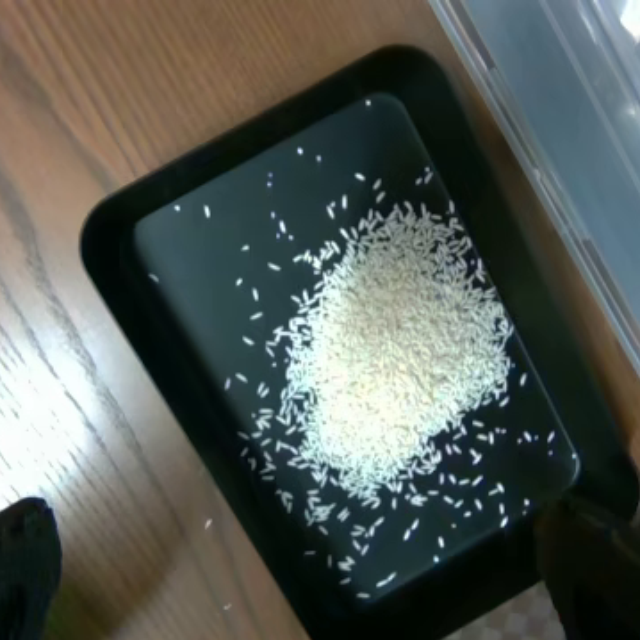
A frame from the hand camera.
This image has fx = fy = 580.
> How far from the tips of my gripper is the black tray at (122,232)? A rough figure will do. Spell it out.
Twenty-three centimetres
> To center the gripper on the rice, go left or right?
Right
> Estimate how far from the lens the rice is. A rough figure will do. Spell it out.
Thirty-one centimetres
